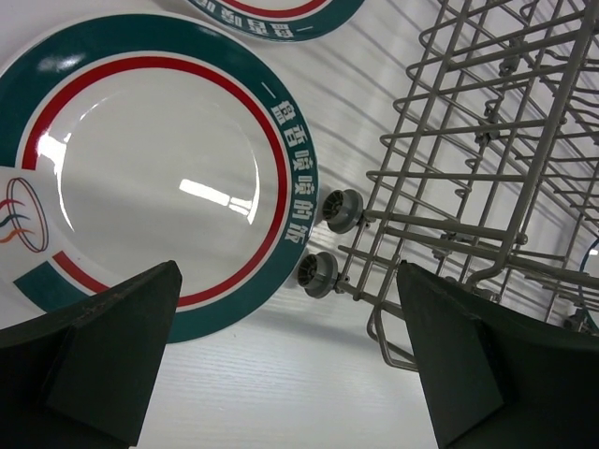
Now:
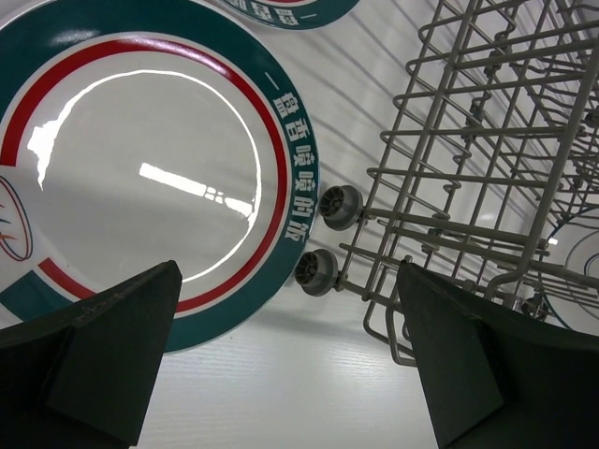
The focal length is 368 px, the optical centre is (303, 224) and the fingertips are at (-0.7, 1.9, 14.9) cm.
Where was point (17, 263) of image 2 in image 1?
[33, 254]
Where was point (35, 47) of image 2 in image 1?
[50, 68]
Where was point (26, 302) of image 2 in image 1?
[40, 290]
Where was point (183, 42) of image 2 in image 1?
[184, 58]
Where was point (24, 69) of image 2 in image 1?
[42, 88]
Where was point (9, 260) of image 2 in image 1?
[27, 251]
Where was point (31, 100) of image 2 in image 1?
[48, 114]
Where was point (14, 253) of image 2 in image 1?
[31, 245]
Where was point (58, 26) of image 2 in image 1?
[70, 50]
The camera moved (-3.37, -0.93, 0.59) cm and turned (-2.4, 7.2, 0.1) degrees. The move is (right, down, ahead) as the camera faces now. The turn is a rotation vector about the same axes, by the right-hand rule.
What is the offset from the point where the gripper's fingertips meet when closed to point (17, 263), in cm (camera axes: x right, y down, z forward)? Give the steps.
Match in image 1: (33, 254)
Lens distortion: small
Without the rotation = (33, 254) rotated by (2.4, -7.2, -0.1) degrees = (-45, 242)
Shift in x = -45 - 17 = -62 px
Pixels from centre = -45 - 303 = -348 px
Depth = (focal length * move right - pixels from centre * move ahead) / shift = (368 * (-3.37) - (-348) * 0.59) / (-62) = (-1240.16 - (-205.32)) / (-62) = -1034.84 / (-62) = 16.7 cm
Right of the camera = (x - centre x) * depth / focal length = (17 - 303) * 16.7 / 368 = -13.0 cm
Down from the camera = (y - centre y) * depth / focal length = (263 - 224) * 16.7 / 368 = 1.8 cm
From the fingertips = (right, down, depth) - fingertips = (-13.0, 1.8, 16.7) - (-0.7, 1.9, 14.9) = (-12.3, -0.1, 1.8) cm
Between the fingers? no
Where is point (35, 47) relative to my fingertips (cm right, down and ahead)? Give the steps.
Match in image 1: (50, 68)
Lens distortion: small
Without the rotation = (50, 68) rotated by (2.4, -7.2, -0.1) degrees = (-32, 32)
Shift in x = -32 - 35 = -67 px
Pixels from centre = -32 - 303 = -335 px
Depth = (focal length * move right - pixels from centre * move ahead) / shift = (368 * (-3.37) - (-335) * 0.59) / (-67) = (-1240.16 - (-197.65)) / (-67) = -1042.51 / (-67) = 15.6 cm
Right of the camera ~ -11.5 cm
Down from the camera ~ -7.6 cm
From the fingertips = (right, down, depth) - fingertips = (-11.5, -7.6, 15.6) - (-0.7, 1.9, 14.9) = (-10.8, -9.5, 0.7) cm
Between the fingers? no
